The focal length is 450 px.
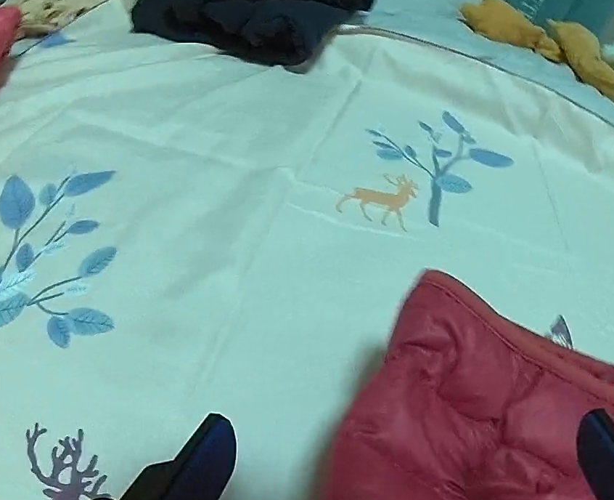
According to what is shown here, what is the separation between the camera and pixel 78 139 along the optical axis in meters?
0.34

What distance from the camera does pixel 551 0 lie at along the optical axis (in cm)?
99.4

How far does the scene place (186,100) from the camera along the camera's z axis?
1.359 ft

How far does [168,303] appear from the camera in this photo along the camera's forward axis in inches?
9.68

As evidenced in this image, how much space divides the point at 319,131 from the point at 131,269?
0.764 ft

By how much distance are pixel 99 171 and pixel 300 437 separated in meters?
0.25

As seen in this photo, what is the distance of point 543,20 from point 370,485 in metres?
1.34

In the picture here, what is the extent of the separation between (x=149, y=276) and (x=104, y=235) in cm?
5.0

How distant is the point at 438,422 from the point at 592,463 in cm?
6.8

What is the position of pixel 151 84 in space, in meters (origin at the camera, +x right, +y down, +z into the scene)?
(-0.168, -0.171, 0.426)

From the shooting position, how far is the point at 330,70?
53.9 centimetres

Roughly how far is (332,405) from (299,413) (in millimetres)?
19

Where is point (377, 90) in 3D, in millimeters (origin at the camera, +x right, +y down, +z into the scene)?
(80, -199, 527)

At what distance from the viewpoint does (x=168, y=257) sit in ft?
0.89

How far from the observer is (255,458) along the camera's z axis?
18.9 centimetres

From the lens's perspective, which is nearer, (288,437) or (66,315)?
(288,437)

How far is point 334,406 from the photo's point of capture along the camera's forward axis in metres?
0.22

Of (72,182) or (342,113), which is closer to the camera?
(72,182)

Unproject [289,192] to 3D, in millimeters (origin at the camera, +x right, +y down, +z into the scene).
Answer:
(-14, -44, 339)

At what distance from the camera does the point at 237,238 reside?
0.961 feet

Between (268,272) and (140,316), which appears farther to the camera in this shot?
(268,272)

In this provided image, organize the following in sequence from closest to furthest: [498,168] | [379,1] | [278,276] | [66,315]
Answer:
1. [66,315]
2. [278,276]
3. [498,168]
4. [379,1]

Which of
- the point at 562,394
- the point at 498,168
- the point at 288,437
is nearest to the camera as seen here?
the point at 562,394
